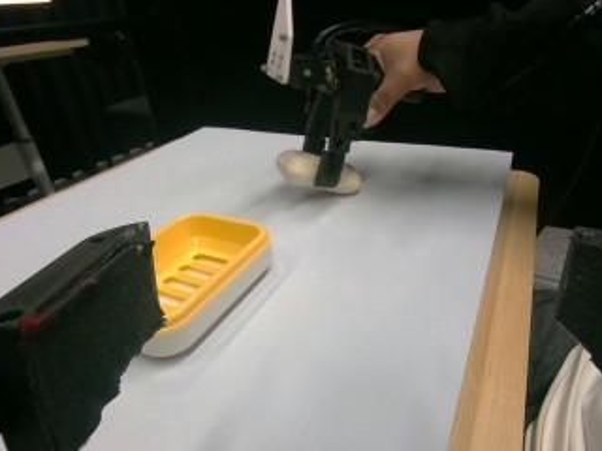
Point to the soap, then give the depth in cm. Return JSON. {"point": [296, 170], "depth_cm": 41.4}
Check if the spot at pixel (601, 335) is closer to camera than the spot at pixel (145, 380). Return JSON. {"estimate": true}
